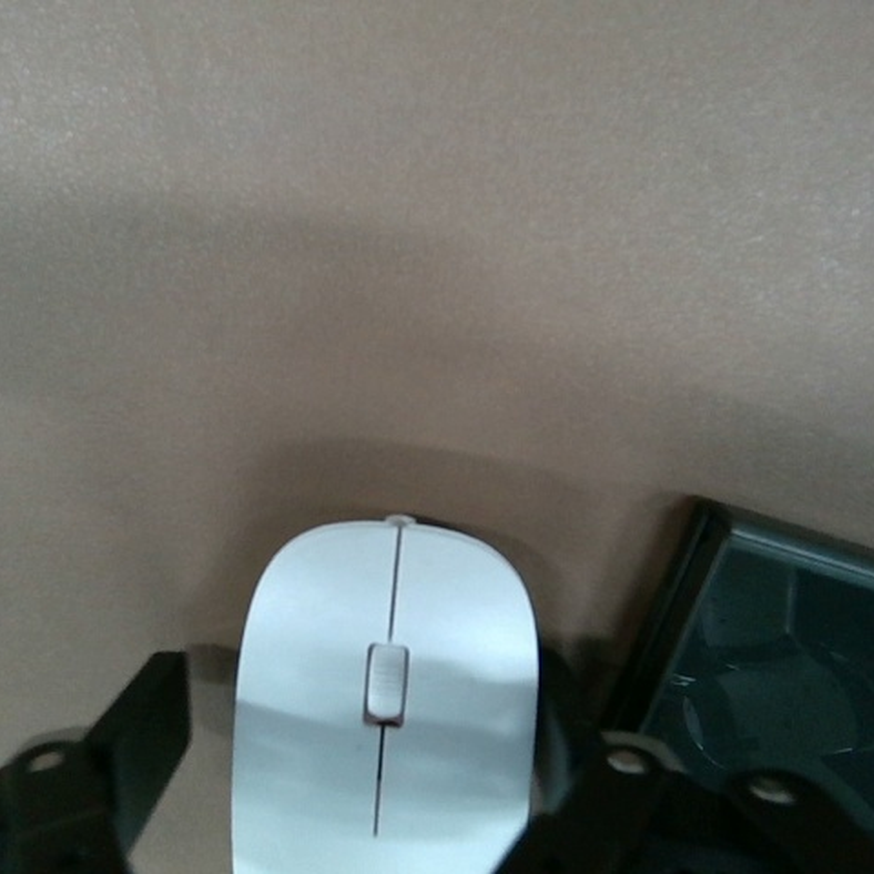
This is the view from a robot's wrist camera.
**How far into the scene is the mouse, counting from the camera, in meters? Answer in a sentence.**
The mouse is at a depth of 0.120 meters.

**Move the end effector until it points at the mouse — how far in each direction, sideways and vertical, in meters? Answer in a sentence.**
To face the mouse head-on, the hand should translate 0.008 meters right and 0.026 meters up.

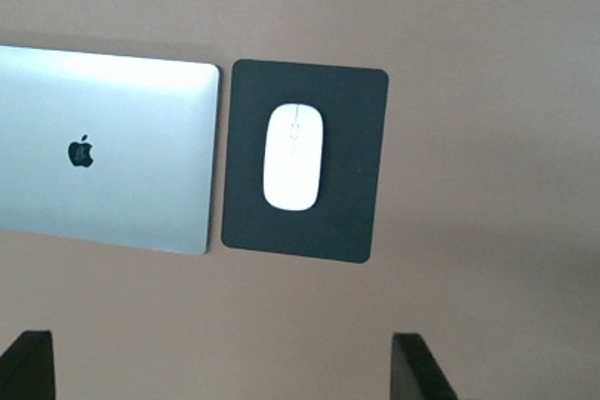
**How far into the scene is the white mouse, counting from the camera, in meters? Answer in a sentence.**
The white mouse is at a depth of 0.605 meters.

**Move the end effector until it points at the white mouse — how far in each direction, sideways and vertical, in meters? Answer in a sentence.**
To face the white mouse head-on, the hand should translate 0.047 meters right and 0.039 meters up.

